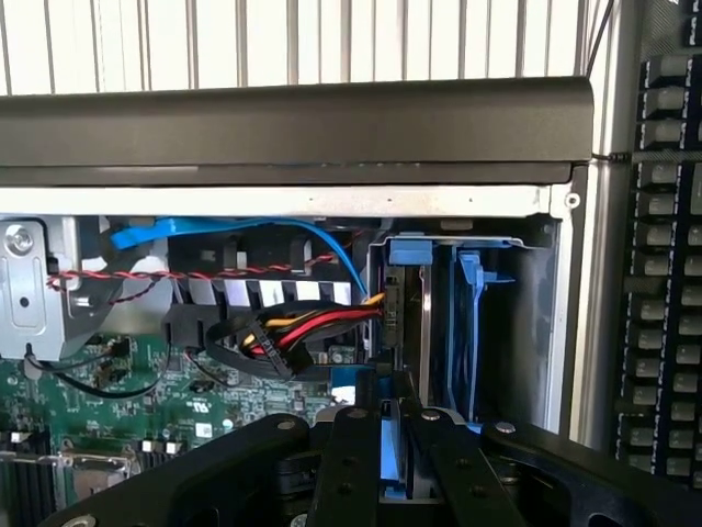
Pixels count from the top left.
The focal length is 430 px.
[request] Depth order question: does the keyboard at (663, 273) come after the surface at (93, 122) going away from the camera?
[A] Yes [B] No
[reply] A
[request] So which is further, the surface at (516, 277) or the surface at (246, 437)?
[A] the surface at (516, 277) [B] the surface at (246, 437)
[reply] A
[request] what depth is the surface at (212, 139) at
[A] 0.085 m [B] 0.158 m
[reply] B
